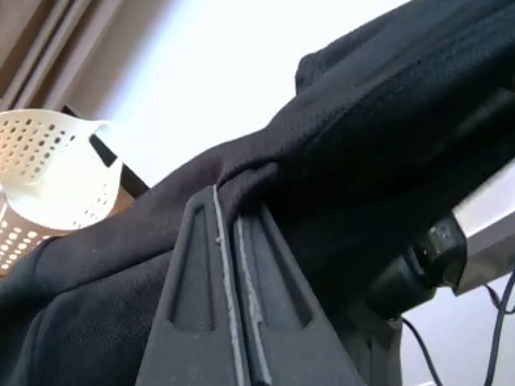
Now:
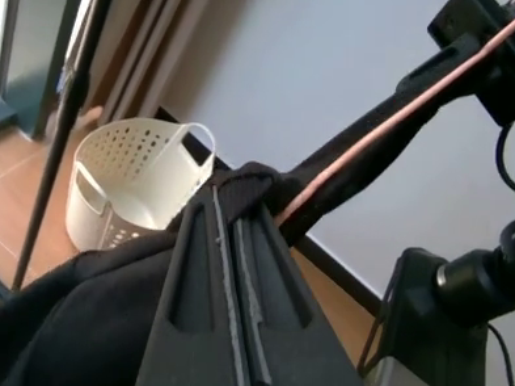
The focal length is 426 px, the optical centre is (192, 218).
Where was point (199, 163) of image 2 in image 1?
[107, 165]
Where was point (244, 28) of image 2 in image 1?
[160, 31]
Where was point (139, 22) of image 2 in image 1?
[49, 8]
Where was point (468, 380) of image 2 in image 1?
[387, 372]
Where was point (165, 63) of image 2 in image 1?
[75, 57]
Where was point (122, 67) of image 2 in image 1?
[26, 55]
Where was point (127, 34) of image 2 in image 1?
[35, 19]
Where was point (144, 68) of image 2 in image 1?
[52, 59]
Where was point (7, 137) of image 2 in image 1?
out of view
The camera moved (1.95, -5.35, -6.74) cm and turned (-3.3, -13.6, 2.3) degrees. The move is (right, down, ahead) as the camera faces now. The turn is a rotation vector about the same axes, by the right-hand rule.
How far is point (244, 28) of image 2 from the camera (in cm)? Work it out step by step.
Same point in image 1: (160, 31)
Lens distortion: small
Without the rotation = (160, 31) rotated by (3.3, 13.6, -2.3) degrees = (254, -1)
Parallax in y = -1 − 28 = -29 px
Pixels from centre = -1 − 218 = -219 px
Depth = (focal length × move down − pixels from centre × move ahead) ÷ parallax = (426 × (-5.35) − (-219) × (-6.74)) ÷ (-29) = (-2279.1 − 1476.06) ÷ (-29) = -3755.16 ÷ (-29) = 129.5 cm
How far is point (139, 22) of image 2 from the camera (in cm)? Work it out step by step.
Same point in image 1: (49, 8)
Lens distortion: small
Without the rotation = (49, 8) rotated by (3.3, 13.6, -2.3) degrees = (144, -8)
Parallax in y = -8 − 22 = -30 px
Pixels from centre = -8 − 218 = -226 px
Depth = (focal length × move down − pixels from centre × move ahead) ÷ parallax = (426 × (-5.35) − (-226) × (-6.74)) ÷ (-30) = (-2279.1 − 1523.24) ÷ (-30) = -3802.34 ÷ (-30) = 126.7 cm
